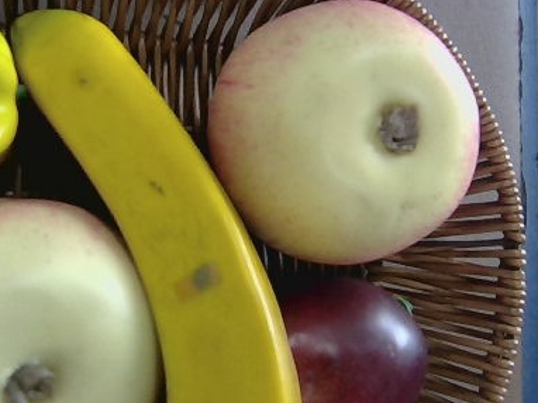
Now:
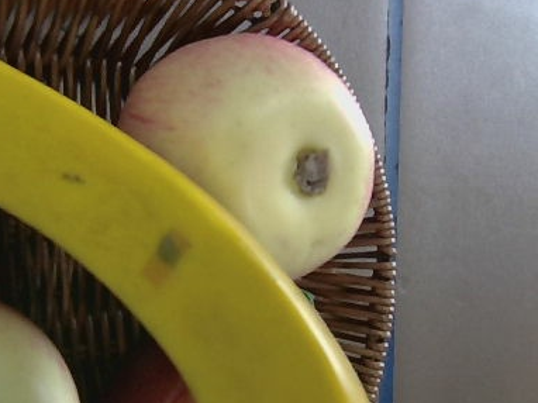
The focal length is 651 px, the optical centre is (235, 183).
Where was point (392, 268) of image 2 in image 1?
[521, 256]
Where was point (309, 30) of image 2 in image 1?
out of view
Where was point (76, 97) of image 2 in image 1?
[179, 82]
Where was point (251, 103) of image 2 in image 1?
[328, 56]
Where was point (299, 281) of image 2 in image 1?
[416, 272]
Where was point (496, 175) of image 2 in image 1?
out of view
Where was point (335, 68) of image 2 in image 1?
[443, 38]
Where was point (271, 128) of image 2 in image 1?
[349, 81]
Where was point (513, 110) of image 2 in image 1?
out of view
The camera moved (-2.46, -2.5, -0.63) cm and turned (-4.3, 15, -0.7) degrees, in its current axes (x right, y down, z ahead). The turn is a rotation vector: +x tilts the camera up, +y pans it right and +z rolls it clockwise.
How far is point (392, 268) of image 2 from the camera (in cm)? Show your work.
Same point in image 1: (521, 256)
Lens distortion: small
Corrected for the turn = (521, 256) rotated by (4.3, -15, 0.7) degrees = (333, 205)
Parallax in y = 205 - 268 = -63 px
Pixels from centre = 205 - 183 = 22 px
Depth = (focal length * move down - pixels from centre * move ahead) / parallax = (651 * (-2.5) - 22 * (-0.63)) / (-63) = (-1627.5 - (-13.86)) / (-63) = -1613.64 / (-63) = 25.6 cm
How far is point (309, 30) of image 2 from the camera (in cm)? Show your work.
Same point in image 1: out of view, so can't triangulate
Depth ≈ 23.3 cm
